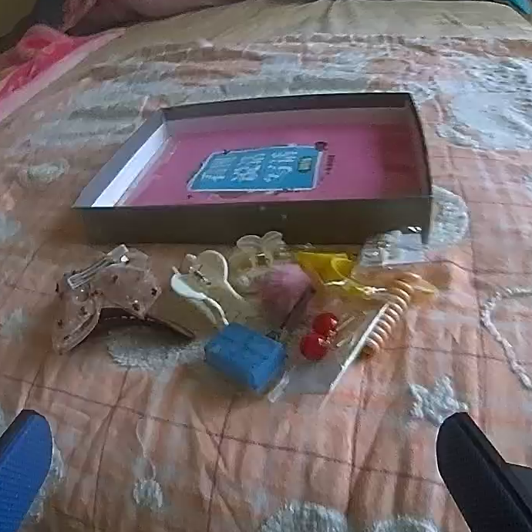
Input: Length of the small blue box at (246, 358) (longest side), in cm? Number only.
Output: 5.0
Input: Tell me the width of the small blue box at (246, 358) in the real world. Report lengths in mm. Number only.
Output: 36
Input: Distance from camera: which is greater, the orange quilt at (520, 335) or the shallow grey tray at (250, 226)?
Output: shallow grey tray
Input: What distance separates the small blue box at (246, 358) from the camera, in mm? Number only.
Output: 280
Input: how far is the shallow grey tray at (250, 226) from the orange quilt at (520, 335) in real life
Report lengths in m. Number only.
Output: 0.215
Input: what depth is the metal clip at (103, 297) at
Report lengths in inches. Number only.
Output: 12.1
